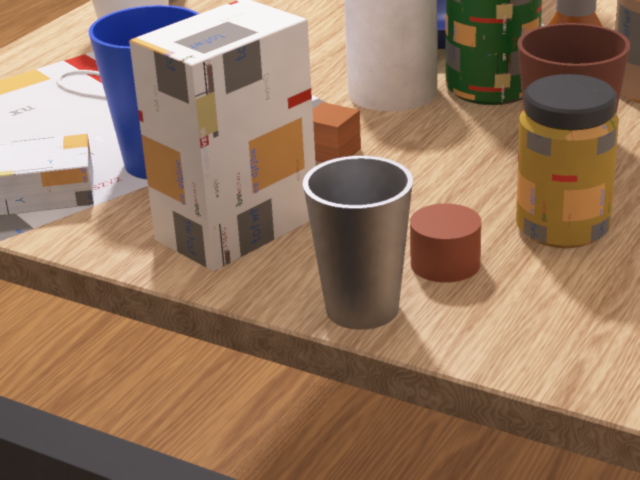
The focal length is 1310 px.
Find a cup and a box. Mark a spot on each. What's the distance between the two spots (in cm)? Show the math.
Cup: pixel (359, 236), depth ≈ 78.7 cm
Box: pixel (226, 129), depth ≈ 86.1 cm
Difference across the image ≈ 11.0 cm
Depth difference = 86.1 − 78.7 = 7.4 cm
Straight-line distance = √(difference across the image² + depth difference²) = √(11.0² + 7.4²) = 13.3 cm
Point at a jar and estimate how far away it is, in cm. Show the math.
Pixel: (566, 160)
Edges: (564, 247), (570, 74)
Size in pixels = √((570 − 564)² + (247 − 74)²) = 173 px
Real size ≈ 11.8 cm
Distance = focal length × real size ÷ size in pixels = 1310 × 11.8 ÷ 173 = 89.4 cm
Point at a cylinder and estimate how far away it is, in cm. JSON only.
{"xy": [445, 242], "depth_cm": 85.8}
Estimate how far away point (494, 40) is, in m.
1.072
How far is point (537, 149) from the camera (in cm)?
87.0
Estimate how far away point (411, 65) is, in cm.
108.9
